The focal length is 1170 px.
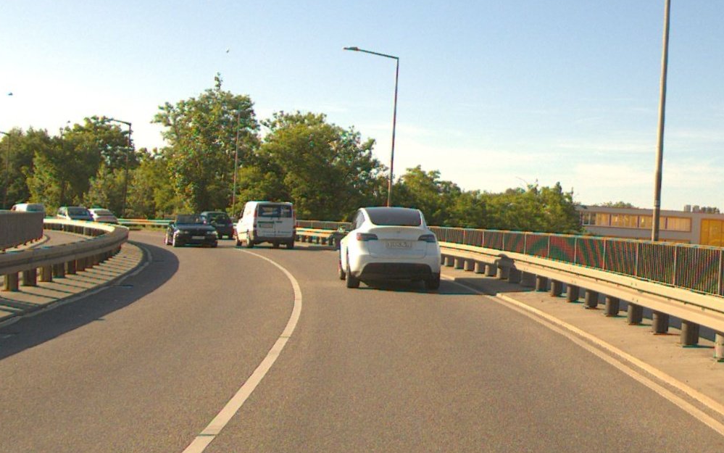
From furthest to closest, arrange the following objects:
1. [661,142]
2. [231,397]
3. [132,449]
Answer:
[661,142], [231,397], [132,449]

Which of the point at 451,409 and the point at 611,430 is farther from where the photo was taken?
the point at 451,409

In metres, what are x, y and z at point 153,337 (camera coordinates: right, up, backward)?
(-2.49, -1.28, -14.54)

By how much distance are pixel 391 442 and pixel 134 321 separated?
9.33 m

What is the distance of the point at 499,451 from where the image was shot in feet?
25.2

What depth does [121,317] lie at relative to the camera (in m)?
17.1

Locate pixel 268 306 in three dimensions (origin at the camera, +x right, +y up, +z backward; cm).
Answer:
(-148, -121, -1903)

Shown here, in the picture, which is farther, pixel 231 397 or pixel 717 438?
pixel 231 397

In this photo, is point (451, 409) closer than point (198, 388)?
Yes

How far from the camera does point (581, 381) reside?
35.7 feet

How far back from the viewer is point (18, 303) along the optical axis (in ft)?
59.9

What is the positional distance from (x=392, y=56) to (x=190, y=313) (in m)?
38.0

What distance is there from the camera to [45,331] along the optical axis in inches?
605

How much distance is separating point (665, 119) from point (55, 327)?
14245 millimetres

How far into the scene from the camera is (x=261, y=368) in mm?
11607

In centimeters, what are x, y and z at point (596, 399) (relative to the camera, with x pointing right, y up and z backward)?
(201, -141, -990)

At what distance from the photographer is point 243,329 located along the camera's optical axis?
15538 mm

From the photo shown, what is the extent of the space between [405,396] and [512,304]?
33.2 ft

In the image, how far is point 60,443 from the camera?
26.5 ft

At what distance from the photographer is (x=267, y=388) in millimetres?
10450

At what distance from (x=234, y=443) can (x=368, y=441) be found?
0.89 meters

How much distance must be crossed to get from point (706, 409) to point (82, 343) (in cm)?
746

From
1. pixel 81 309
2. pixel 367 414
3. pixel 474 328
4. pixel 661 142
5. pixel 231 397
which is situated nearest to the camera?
pixel 367 414
